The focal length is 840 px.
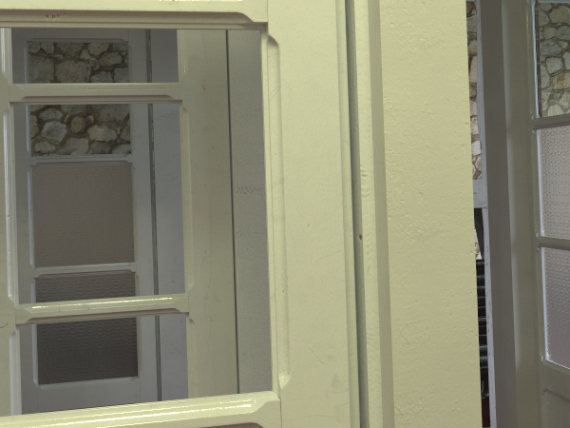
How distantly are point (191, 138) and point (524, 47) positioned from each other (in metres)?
1.78

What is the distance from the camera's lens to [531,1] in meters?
3.03

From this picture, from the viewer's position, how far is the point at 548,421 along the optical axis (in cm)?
310

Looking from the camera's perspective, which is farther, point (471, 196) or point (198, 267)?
point (198, 267)

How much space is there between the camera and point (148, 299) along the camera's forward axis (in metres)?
1.74

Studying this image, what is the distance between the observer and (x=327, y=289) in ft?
3.03

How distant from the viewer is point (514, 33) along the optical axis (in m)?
3.08

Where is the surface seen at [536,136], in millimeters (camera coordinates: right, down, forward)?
(925, -285, 3060)

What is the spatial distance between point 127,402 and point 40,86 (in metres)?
1.82

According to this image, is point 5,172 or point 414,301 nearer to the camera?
point 414,301

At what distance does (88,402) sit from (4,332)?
1.61m

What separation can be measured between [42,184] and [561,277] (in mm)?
1912

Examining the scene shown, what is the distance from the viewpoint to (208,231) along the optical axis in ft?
5.75

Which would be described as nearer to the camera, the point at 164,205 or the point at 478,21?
the point at 164,205

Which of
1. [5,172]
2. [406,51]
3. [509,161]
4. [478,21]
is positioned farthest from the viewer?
[478,21]

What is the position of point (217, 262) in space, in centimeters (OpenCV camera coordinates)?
(-14, 10, 176)

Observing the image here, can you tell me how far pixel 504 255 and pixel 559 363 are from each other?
0.43m

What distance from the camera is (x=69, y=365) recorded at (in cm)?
319

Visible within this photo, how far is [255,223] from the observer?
5.78 feet

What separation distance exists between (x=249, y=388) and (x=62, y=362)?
161 centimetres

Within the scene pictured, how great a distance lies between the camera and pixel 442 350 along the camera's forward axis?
91 cm

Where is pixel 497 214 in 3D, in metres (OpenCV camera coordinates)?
(0.81, 0.00, 3.20)

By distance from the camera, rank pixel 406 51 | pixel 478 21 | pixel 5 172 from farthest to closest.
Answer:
1. pixel 478 21
2. pixel 5 172
3. pixel 406 51
